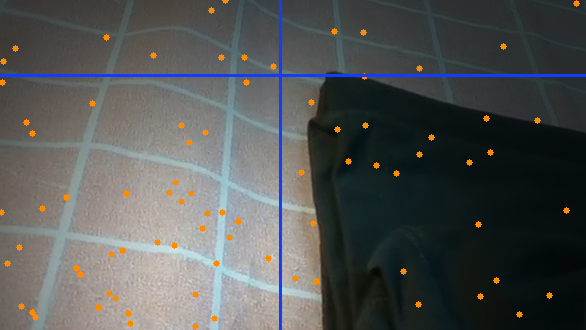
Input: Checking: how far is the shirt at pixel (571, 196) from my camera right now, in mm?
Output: 381mm
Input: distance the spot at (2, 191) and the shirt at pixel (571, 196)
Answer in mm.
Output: 213mm
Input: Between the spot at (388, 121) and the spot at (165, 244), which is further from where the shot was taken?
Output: the spot at (388, 121)
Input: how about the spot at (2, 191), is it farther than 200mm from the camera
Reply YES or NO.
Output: YES
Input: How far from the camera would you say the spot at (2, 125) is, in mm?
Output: 327mm
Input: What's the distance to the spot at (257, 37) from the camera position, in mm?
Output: 411mm
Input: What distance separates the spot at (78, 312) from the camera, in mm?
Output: 277mm
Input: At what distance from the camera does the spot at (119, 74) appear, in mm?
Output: 366mm
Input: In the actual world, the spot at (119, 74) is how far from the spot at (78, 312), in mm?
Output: 116mm
